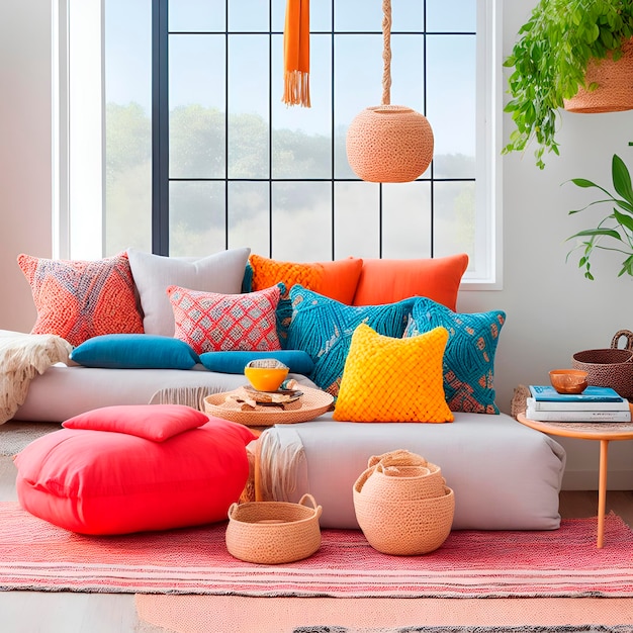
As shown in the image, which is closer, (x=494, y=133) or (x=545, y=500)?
(x=545, y=500)

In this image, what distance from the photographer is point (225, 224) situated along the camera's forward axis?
440 centimetres

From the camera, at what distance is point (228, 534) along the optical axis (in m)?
2.52

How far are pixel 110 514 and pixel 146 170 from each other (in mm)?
2502

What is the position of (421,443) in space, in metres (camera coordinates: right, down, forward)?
(0.34, 0.41, 2.79)

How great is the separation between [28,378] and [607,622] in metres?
2.16

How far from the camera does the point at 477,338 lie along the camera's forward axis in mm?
3279

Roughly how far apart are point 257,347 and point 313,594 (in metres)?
1.42

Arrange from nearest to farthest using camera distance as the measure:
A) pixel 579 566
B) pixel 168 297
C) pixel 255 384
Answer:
pixel 579 566, pixel 255 384, pixel 168 297

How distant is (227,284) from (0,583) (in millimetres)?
1793

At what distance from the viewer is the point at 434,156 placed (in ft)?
14.2

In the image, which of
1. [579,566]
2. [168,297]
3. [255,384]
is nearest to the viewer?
[579,566]

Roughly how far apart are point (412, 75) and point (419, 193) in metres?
0.60

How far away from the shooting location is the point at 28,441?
3.03 meters

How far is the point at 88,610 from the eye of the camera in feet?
6.99

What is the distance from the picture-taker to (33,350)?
3.21 meters

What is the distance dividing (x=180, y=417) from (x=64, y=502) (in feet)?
1.39

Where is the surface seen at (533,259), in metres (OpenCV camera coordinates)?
(1.01, -0.27, 3.99)

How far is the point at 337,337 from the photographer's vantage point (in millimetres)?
3434

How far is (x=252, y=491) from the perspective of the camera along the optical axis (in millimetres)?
2828

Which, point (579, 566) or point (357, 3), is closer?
point (579, 566)

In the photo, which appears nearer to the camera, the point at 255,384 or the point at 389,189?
the point at 255,384

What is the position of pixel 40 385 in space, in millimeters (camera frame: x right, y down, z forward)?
(-1038, 261, 3219)
